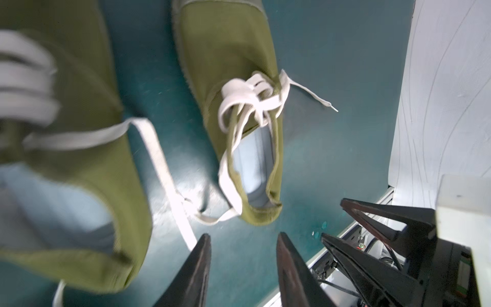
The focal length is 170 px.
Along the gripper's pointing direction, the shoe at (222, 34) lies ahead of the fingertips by 109 millimetres.
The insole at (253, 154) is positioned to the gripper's right.
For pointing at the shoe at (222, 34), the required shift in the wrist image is up.
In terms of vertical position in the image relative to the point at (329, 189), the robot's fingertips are further down.
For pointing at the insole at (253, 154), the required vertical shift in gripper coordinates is down.
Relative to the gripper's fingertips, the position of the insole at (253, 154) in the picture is higher.
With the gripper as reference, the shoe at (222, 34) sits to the left.
